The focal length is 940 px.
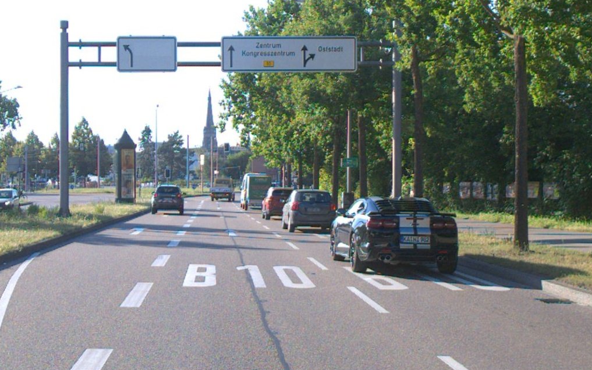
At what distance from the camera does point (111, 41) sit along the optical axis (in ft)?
112

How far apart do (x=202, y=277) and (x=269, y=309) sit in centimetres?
398

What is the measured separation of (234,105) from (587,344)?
49.8m

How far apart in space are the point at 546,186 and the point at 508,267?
91.7 ft

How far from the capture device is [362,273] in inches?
652

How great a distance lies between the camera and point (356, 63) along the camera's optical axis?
3499 cm

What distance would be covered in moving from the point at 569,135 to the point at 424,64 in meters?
14.8

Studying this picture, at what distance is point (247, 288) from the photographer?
45.1 feet

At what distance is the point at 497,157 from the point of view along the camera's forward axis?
1785 inches

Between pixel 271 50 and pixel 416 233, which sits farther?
pixel 271 50

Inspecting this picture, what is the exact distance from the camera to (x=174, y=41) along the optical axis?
34.3 metres

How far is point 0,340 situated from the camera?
888 cm

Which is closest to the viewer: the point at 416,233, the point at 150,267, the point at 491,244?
the point at 416,233

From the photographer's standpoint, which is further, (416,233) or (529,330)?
(416,233)

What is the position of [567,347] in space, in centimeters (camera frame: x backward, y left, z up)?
(-935, -263, -150)

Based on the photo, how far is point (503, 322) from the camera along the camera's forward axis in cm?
1094

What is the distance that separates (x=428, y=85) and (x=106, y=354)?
3060cm

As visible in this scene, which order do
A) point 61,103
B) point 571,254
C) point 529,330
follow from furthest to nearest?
point 61,103 → point 571,254 → point 529,330

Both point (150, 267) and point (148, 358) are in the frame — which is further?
point (150, 267)

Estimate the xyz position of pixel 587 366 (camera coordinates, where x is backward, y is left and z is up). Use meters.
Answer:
(-8.36, -2.52, -1.50)

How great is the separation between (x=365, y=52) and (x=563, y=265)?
81.8 feet

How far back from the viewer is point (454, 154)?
162 ft

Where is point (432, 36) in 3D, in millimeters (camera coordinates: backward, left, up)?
(-26725, -3827, 3987)
